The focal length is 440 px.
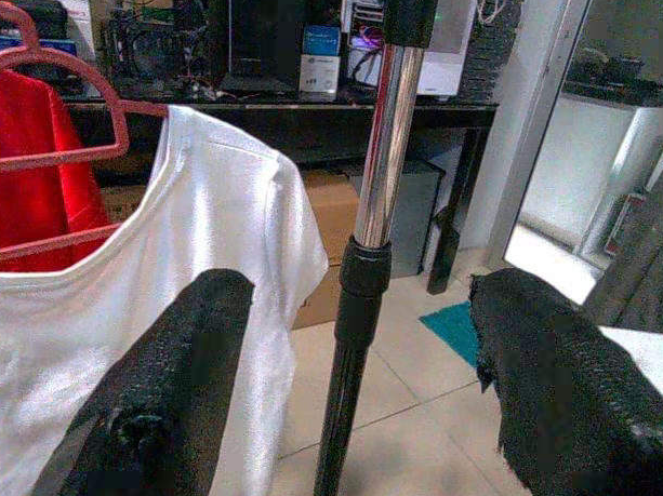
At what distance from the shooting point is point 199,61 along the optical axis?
95.9cm

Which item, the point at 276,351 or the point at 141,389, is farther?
the point at 276,351

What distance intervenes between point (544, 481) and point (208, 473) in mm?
57

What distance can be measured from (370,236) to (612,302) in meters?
1.156

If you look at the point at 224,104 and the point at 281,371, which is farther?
the point at 224,104

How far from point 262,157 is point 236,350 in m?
0.271

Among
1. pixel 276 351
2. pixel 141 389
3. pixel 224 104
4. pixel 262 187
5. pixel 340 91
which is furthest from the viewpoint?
pixel 340 91

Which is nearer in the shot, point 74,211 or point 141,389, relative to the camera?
point 141,389

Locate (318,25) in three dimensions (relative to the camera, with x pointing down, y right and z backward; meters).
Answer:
(-0.546, -0.032, -1.066)

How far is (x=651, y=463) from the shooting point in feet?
0.179

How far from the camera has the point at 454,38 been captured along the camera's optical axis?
110.6 centimetres

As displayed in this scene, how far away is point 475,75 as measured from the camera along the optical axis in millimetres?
1202

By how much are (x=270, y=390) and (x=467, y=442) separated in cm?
79.3

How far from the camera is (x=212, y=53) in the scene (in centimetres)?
89.8

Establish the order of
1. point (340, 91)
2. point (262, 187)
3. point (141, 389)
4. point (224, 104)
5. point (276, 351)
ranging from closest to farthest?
point (141, 389), point (262, 187), point (276, 351), point (224, 104), point (340, 91)

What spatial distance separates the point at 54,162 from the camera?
0.827 feet

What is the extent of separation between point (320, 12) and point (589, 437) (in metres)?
1.204

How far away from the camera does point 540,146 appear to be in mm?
1522

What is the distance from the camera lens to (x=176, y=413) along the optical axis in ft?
0.205

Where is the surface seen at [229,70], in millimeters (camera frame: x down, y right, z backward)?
(-373, -214, -916)

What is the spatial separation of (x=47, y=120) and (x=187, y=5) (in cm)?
89.8

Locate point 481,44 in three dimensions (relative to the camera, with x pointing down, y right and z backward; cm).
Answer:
(-54.3, 40.2, -116.4)

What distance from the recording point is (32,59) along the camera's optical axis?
243mm
